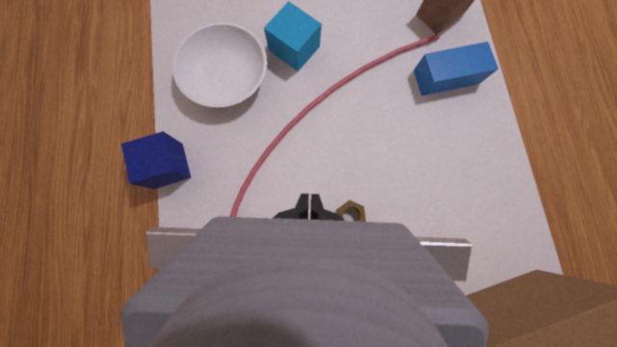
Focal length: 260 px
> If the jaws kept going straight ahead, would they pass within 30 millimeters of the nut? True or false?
false
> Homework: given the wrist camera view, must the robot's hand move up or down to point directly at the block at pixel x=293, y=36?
up
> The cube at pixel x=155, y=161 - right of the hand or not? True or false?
false
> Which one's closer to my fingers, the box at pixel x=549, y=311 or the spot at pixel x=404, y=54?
the box at pixel x=549, y=311
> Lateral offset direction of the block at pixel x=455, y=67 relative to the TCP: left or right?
right
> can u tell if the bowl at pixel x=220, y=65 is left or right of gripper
left
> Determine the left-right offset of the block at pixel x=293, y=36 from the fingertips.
left by 18 millimeters
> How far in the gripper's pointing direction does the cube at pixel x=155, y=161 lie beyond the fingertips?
71 millimeters
